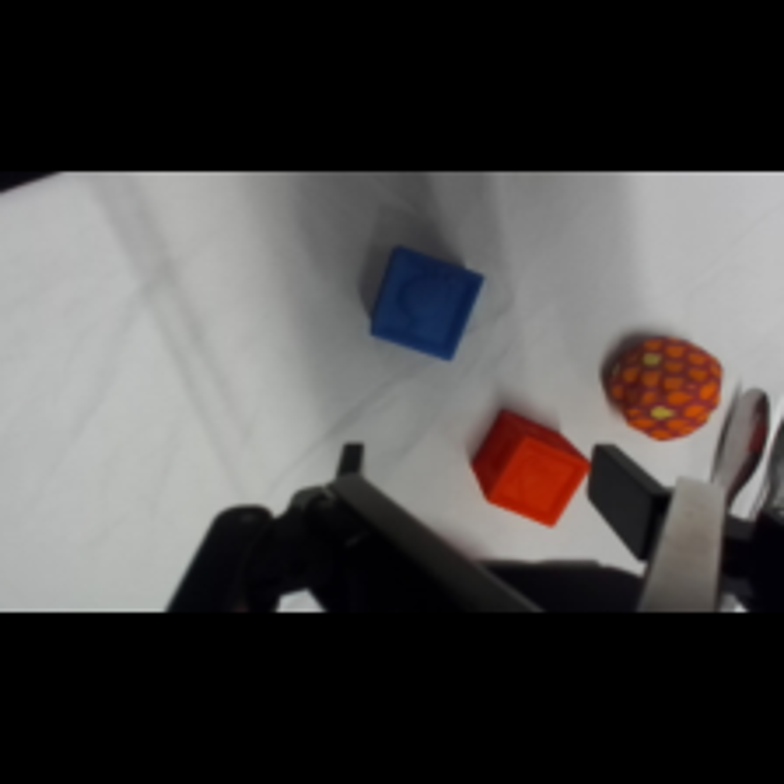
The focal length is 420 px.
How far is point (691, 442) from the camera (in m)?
0.348
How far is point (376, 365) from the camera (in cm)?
31.9
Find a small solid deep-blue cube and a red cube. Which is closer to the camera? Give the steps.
Small solid deep-blue cube: pixel (425, 302), depth: about 26.0 cm
Red cube: pixel (523, 467), depth: about 29.4 cm
Compare the depths: 26.0 < 29.4
Closer: small solid deep-blue cube
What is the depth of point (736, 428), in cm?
34.1
